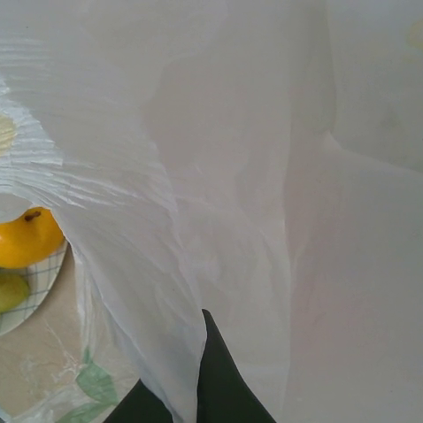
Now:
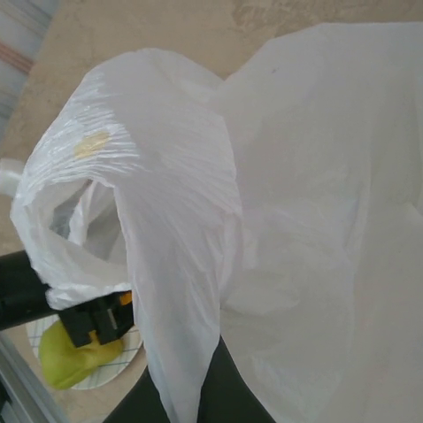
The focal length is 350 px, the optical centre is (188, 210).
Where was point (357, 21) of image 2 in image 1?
out of view
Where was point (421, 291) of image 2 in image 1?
[344, 215]
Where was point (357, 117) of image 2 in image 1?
[293, 34]
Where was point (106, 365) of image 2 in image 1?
[10, 312]
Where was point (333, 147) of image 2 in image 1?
[267, 66]
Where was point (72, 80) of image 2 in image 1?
out of view
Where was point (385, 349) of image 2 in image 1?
[308, 271]
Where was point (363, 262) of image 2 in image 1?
[292, 188]
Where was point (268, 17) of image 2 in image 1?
out of view
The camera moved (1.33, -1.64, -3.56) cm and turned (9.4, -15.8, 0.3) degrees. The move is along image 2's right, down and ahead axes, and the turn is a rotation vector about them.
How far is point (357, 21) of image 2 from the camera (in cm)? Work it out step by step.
Same point in image 1: out of view, so can't triangulate
Estimated depth ≈ 32.2 cm
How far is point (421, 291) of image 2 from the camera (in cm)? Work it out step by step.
Same point in image 1: (344, 215)
Lens distortion: small
Corrected for the turn = (344, 215) rotated by (-9.4, 15.8, -0.3) degrees = (485, 279)
Disparity in x = 485 − 421 = 64 px
Pixels from centre = 485 − 188 = 297 px
Depth = (focal length × move right − pixels from centre × move ahead) ÷ disparity = (350 × 1.33 − 297 × (-3.56)) ÷ 64 = (465.5 − (-1057.32)) ÷ 64 = 1522.82 ÷ 64 = 23.8 cm
